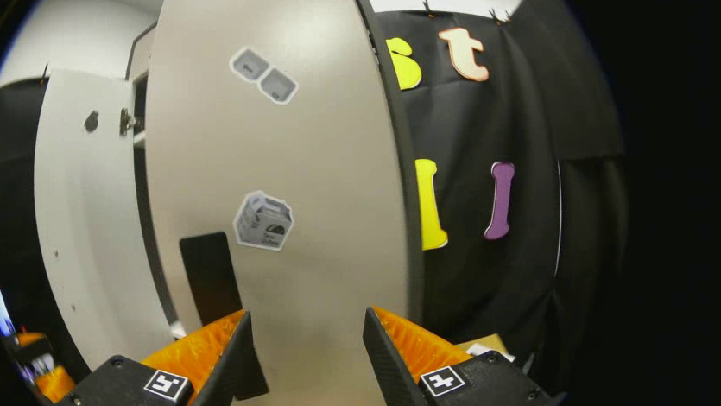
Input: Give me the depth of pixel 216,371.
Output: That's 6.9 centimetres.
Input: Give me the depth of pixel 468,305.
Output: That's 89.2 centimetres.
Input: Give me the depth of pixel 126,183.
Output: That's 33.7 centimetres.
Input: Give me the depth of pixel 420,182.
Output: That's 83.6 centimetres.
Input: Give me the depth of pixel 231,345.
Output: That's 9.3 centimetres.
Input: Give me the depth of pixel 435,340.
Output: That's 10.6 centimetres.
